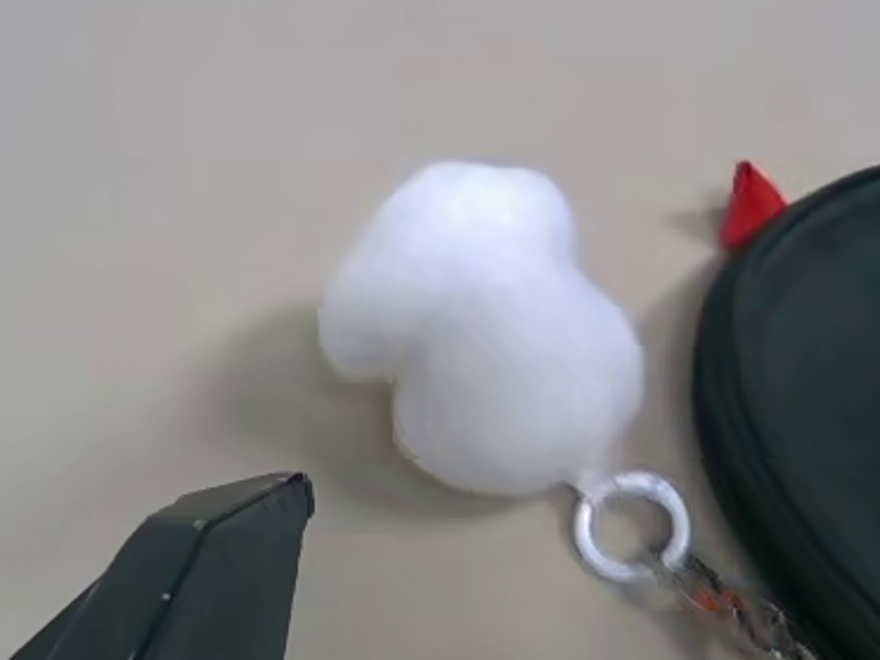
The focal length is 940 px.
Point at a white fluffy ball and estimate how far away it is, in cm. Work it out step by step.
Position in the image: (479, 356)
Edges: (383, 202), (597, 464)
Size in the image = √((597 - 383)² + (464 - 202)²) = 338 px
True size ≈ 6.2 cm
Distance = focal length × true size / size in the image = 940 × 6.2 / 338 = 17.2 cm
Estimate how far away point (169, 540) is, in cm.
7.4
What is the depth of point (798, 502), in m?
0.169
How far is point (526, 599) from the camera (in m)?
0.179
